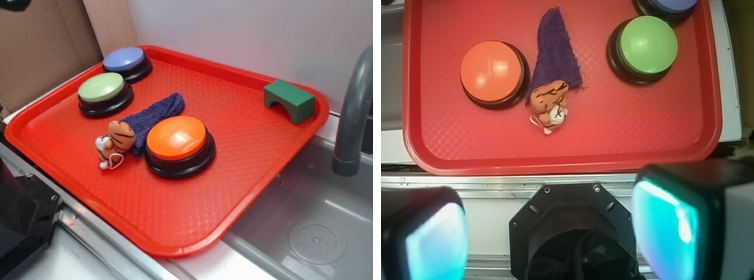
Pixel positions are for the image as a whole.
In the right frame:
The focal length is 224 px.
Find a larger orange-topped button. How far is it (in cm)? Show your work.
Position in the image: (490, 70)
Edges: (460, 75), (529, 75)
Size in pixels = 529 - 460 = 69 px
Real size ≈ 8.2 cm
Distance = focal length * real size / size in pixels = 224 * 8.2 / 69 = 26.6 cm
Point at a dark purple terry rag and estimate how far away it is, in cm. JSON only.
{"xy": [556, 49], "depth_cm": 28.0}
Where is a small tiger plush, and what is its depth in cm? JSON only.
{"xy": [549, 100], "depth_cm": 25.2}
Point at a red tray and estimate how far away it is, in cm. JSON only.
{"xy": [617, 124], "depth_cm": 29.1}
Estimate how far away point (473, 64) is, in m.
0.26
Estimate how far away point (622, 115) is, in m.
0.29
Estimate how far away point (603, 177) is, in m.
0.29
